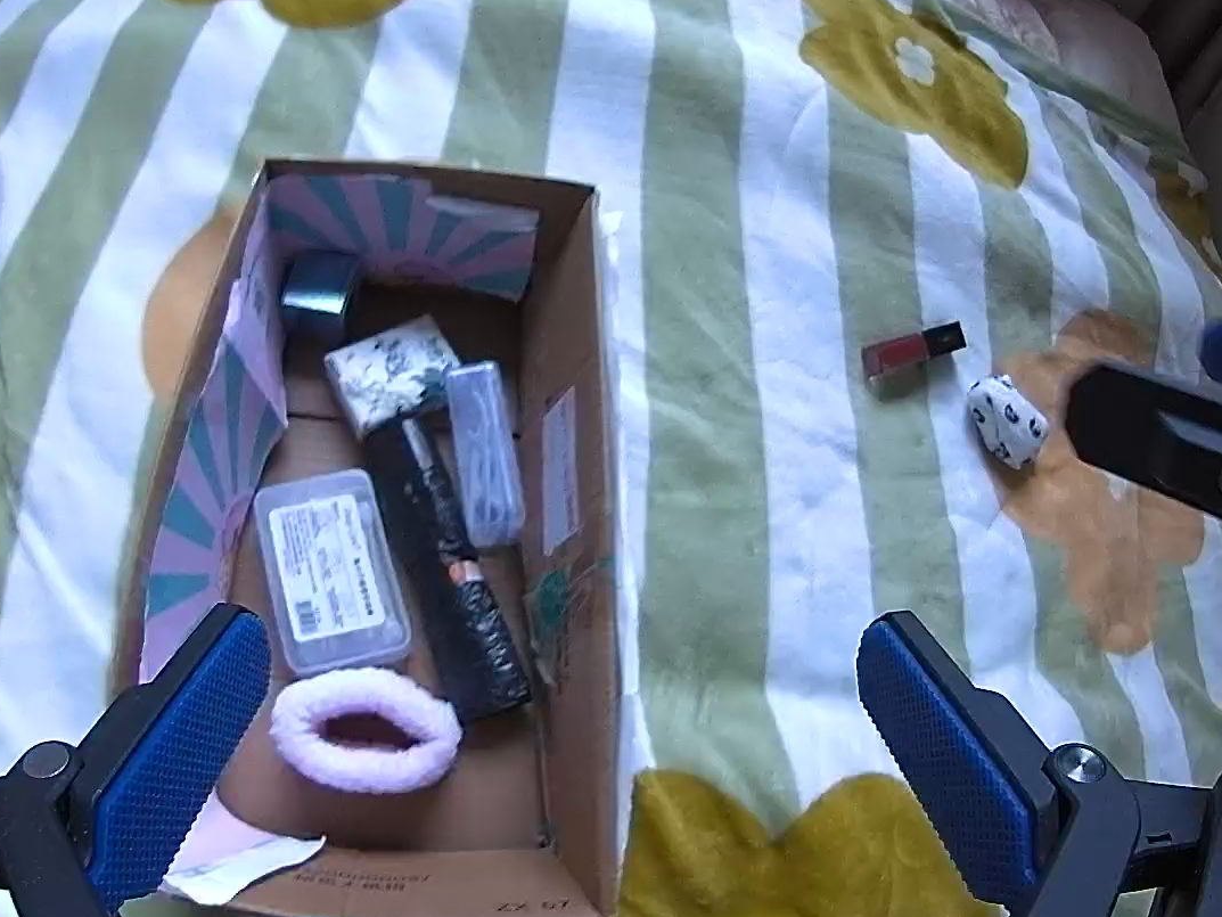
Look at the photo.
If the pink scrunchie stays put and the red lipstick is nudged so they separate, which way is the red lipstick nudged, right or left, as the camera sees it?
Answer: Right
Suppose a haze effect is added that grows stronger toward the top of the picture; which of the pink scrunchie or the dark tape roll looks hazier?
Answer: The dark tape roll
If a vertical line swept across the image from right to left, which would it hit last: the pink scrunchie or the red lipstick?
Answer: The pink scrunchie
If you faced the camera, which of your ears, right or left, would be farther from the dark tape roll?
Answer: Left
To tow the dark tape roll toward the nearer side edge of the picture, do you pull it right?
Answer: No
